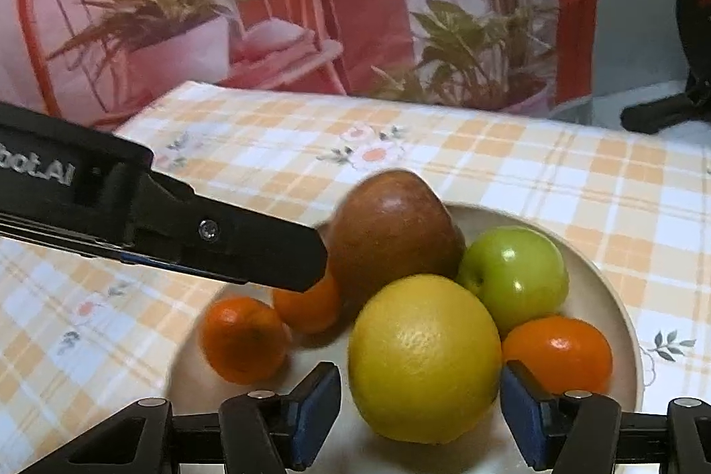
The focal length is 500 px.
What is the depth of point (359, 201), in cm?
21.3
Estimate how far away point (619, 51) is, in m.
1.25
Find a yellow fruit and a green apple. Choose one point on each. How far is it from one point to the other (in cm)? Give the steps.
Yellow fruit: at (422, 355), depth ≈ 15.4 cm
Green apple: at (516, 271), depth ≈ 19.1 cm
Gap across the image ≈ 4.4 cm
Depth gap = 19.1 - 15.4 = 3.7 cm
Straight-line distance = sqrt(gap across the image^2 + depth gap^2) = sqrt(4.4^2 + 3.7^2) = 5.7 cm
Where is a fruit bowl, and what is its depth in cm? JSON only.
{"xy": [363, 470], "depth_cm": 18.1}
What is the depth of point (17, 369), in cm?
24.9
